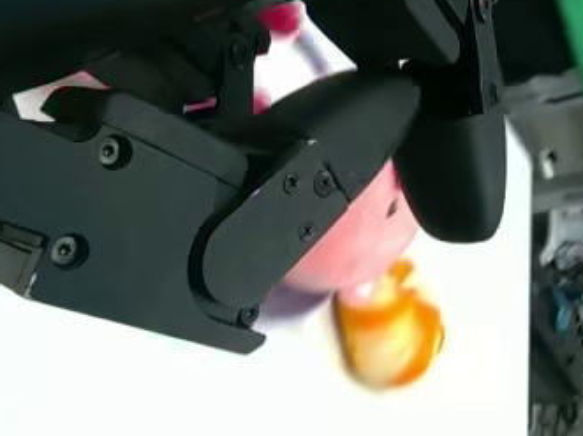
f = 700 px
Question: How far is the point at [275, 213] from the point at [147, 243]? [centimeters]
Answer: Approximately 2.1 centimeters.

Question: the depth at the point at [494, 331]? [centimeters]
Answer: Approximately 71.1 centimeters.

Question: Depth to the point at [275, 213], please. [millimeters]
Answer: Approximately 103 millimeters.

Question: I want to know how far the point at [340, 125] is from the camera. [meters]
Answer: Approximately 0.113 meters.

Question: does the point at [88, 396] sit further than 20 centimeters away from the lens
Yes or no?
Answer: Yes.

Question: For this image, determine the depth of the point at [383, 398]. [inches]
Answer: Approximately 20.8 inches.

